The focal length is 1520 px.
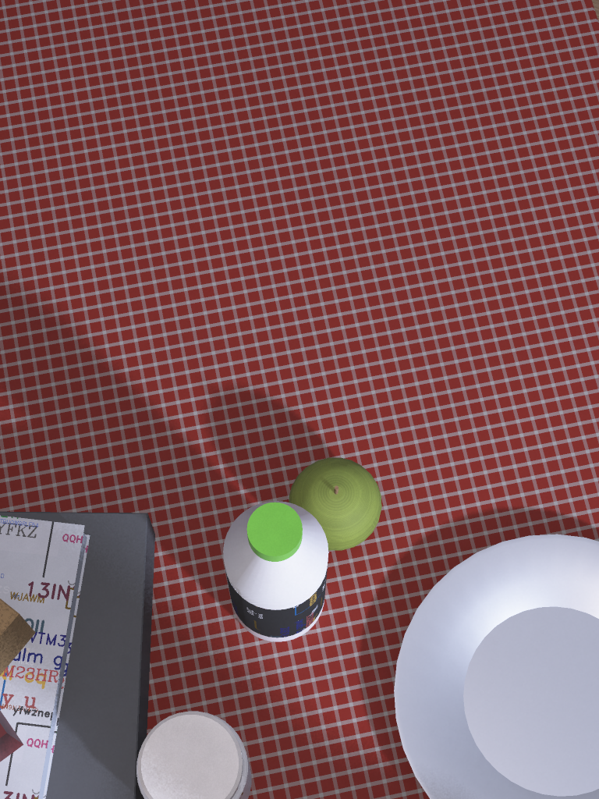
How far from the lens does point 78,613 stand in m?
0.920

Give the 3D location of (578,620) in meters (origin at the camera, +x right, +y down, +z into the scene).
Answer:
(0.178, 0.141, 0.971)

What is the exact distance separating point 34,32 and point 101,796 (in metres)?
0.559

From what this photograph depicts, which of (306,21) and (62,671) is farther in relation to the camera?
(306,21)

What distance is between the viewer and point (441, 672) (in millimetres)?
953

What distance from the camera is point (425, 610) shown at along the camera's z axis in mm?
960

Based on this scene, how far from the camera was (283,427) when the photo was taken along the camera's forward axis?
3.338ft

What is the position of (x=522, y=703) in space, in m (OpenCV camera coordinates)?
(0.140, 0.191, 0.953)

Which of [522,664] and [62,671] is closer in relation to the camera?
[62,671]

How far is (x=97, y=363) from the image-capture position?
1032mm

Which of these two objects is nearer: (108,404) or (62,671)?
(62,671)

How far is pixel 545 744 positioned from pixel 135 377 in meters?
0.361

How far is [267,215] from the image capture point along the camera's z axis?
1.069 m

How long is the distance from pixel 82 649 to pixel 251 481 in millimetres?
166

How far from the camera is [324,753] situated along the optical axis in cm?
94.7

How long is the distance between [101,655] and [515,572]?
0.268 meters

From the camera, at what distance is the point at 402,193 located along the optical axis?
107.6 centimetres

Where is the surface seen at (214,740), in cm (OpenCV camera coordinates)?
(-4.8, 19.1, 85.0)

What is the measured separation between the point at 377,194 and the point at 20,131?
261mm

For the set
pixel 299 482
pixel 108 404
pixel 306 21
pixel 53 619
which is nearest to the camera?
pixel 53 619

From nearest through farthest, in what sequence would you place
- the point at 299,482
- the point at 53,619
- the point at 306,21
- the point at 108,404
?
the point at 53,619
the point at 299,482
the point at 108,404
the point at 306,21

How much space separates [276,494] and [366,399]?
0.293ft

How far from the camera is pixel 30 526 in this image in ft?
2.991
